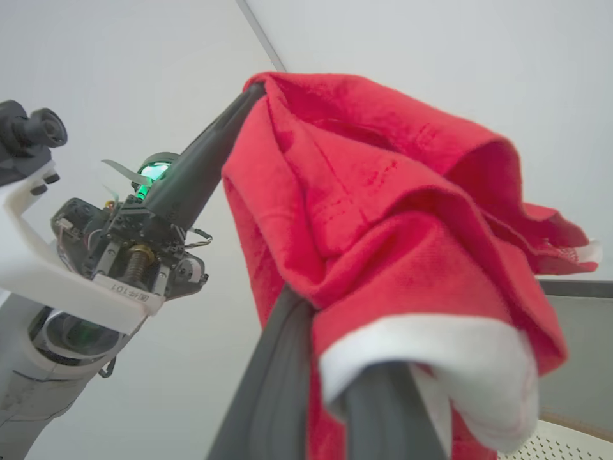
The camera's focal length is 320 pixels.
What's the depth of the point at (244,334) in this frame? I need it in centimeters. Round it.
Maybe 85 cm.

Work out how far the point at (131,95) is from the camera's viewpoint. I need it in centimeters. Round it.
It's roughly 74 cm from the lens.

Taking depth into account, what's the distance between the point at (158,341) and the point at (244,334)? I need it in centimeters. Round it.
Around 21 cm, point to point.

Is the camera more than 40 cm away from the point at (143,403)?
yes

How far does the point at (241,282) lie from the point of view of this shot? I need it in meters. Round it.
Depth: 0.84 m.

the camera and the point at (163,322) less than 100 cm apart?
yes

